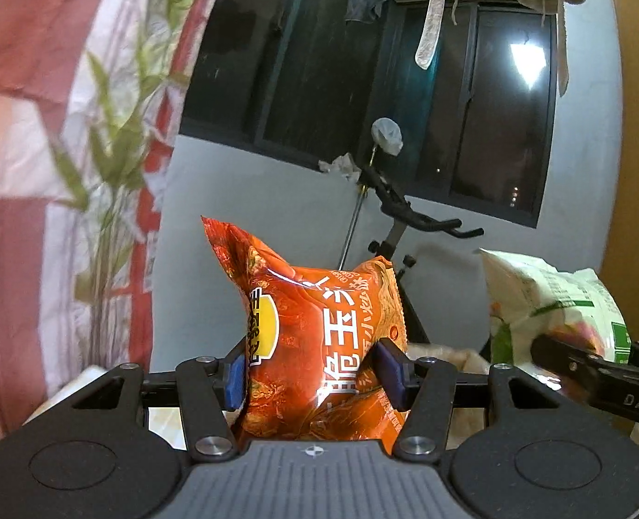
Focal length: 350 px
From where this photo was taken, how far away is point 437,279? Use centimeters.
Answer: 151.9
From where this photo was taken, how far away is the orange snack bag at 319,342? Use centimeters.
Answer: 12.6
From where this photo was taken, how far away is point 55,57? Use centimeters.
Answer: 28.3
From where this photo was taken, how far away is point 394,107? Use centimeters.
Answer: 183.9
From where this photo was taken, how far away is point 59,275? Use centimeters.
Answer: 42.6
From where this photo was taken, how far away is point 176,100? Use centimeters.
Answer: 66.2
